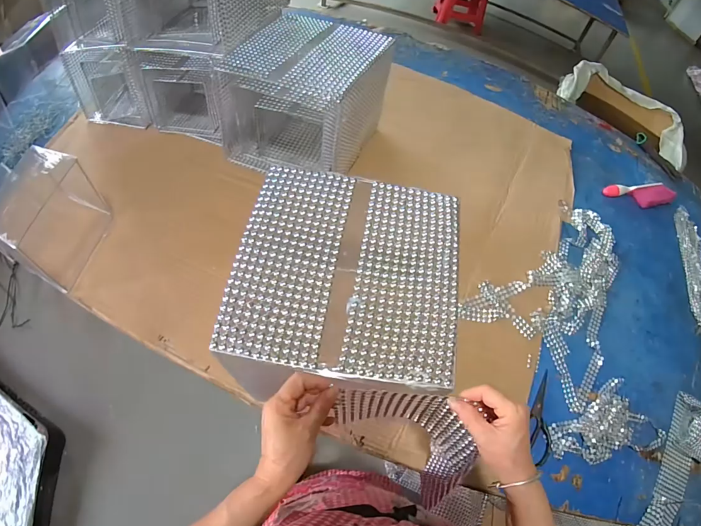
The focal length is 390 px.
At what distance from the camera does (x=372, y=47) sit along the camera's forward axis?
645mm

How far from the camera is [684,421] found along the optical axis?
563 mm

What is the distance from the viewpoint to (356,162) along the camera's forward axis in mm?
844

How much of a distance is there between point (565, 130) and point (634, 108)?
2.163 ft

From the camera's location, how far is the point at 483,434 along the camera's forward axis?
333 millimetres

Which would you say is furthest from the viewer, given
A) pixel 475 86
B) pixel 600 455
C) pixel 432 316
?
pixel 475 86

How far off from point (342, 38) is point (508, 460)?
0.73 m

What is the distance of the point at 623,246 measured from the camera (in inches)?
31.38

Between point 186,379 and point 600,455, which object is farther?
point 186,379

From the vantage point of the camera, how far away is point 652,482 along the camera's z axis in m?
0.51

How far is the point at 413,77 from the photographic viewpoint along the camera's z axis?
3.290 feet

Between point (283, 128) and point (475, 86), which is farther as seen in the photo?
point (475, 86)

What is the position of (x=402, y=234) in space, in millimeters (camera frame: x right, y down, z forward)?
(61, -35, 459)

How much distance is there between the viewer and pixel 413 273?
43.1cm

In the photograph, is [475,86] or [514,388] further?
[475,86]

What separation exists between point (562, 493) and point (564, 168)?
0.79 m

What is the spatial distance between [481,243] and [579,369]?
1.082 ft

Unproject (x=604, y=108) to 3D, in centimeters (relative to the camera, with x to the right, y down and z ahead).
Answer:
(99.0, -67.3, 124.1)

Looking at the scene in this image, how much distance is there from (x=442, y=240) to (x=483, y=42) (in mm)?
2367

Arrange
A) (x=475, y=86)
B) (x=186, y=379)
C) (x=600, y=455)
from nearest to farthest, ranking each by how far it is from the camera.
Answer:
(x=600, y=455) → (x=475, y=86) → (x=186, y=379)

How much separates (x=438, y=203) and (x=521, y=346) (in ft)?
1.18

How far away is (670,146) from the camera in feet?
3.76

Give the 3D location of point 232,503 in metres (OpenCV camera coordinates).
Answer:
(-0.119, 0.217, 0.301)
